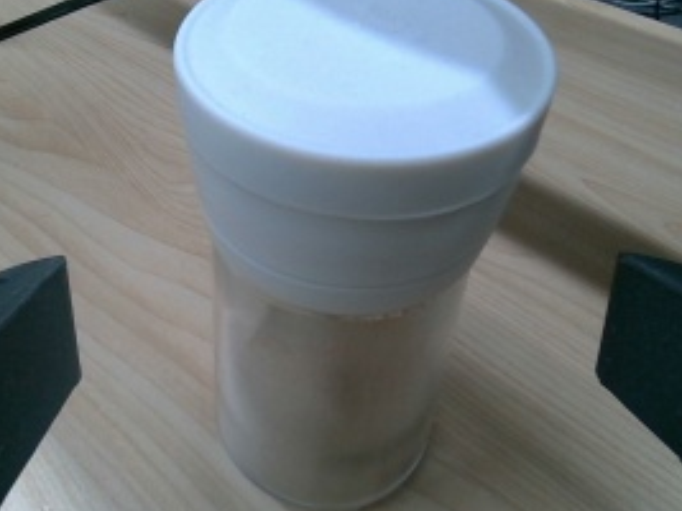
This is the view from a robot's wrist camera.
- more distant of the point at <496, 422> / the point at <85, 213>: the point at <85, 213>
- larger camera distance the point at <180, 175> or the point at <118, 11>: the point at <118, 11>
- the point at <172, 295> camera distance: 8.1 inches
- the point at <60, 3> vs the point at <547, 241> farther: the point at <60, 3>
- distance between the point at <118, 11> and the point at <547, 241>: 11.3 inches
